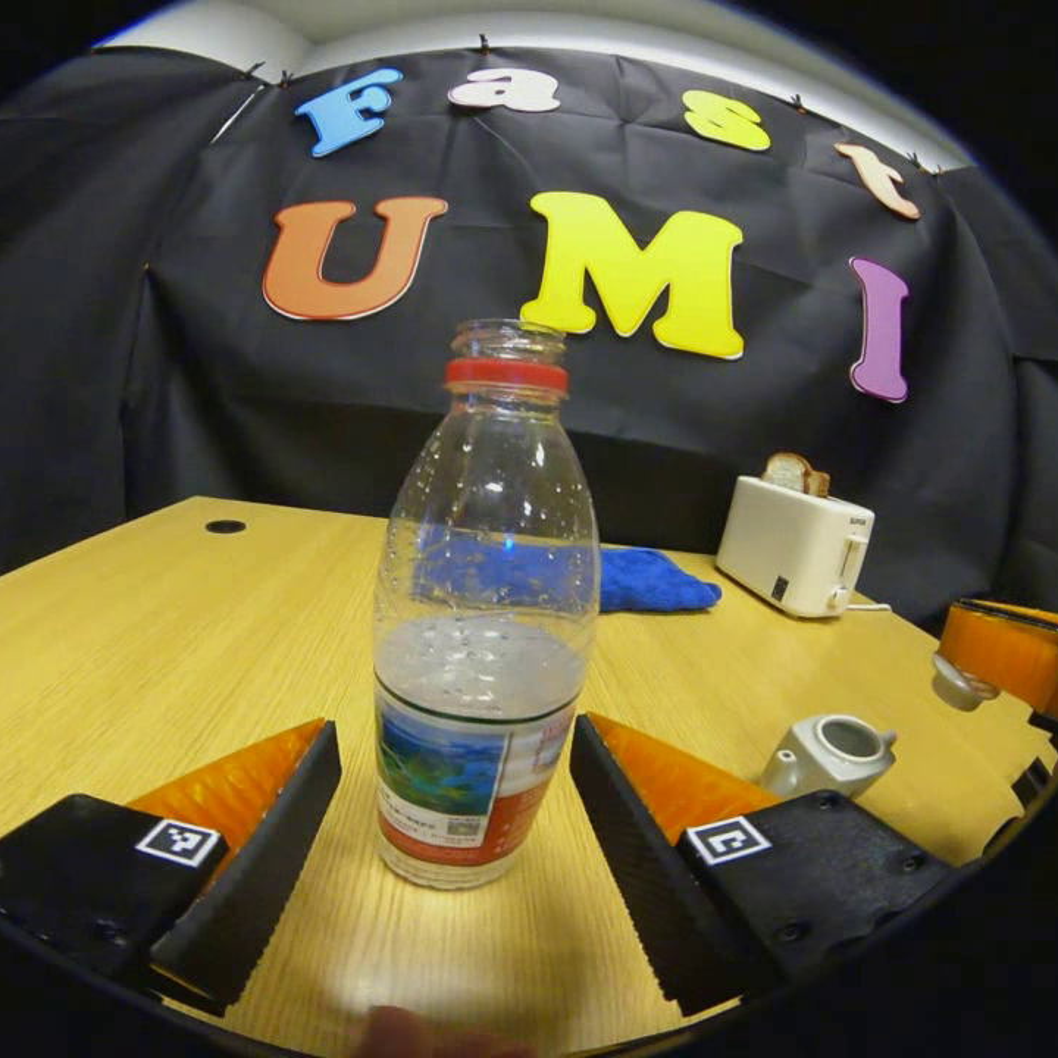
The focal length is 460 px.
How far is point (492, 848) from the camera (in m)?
0.115
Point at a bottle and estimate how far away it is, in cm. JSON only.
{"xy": [490, 548], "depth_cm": 9.8}
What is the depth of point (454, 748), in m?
0.102
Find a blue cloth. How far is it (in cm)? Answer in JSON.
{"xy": [647, 585], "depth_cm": 42.8}
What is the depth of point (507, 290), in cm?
56.8
